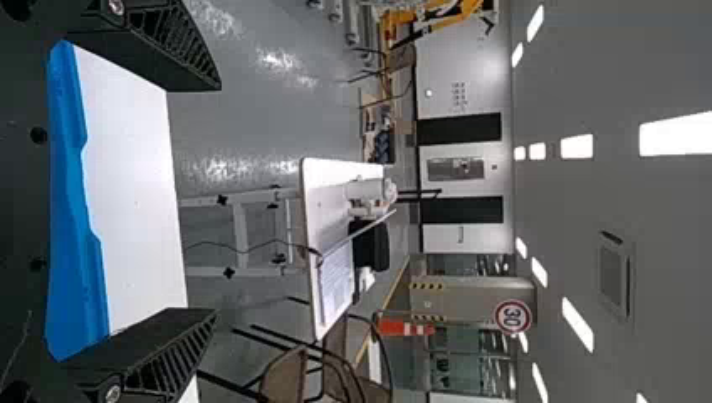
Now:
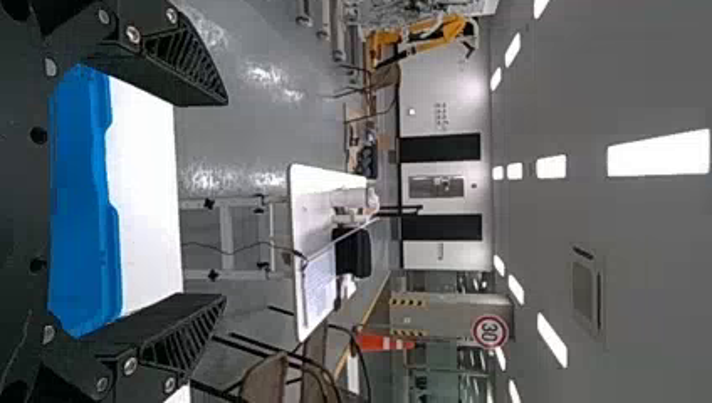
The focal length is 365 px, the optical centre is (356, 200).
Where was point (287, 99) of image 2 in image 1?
[301, 87]
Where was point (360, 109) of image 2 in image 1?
[375, 93]
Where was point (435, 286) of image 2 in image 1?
[456, 269]
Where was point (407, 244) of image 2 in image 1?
[426, 228]
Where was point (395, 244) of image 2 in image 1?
[414, 228]
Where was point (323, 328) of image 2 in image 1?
[342, 319]
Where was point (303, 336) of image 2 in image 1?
[320, 333]
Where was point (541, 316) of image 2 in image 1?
[566, 301]
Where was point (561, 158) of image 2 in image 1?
[587, 138]
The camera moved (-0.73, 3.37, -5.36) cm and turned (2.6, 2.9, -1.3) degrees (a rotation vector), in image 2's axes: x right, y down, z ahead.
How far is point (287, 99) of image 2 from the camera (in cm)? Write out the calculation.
Match in image 1: (301, 87)
Lens distortion: small
With the camera's turn undone = (301, 87) rotated by (-2.6, -2.9, 1.3) degrees = (285, 103)
Disparity in y = 103 - 99 = 4 px, too small to triangulate
Depth ≈ 297.9 cm
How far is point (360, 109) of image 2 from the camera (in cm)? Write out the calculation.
Match in image 1: (375, 93)
Lens distortion: small
With the camera's turn undone = (375, 93) rotated by (-2.6, -2.9, 1.3) degrees = (359, 111)
Disparity in y = 111 - 109 = 2 px, too small to triangulate
Depth ≈ 550.7 cm
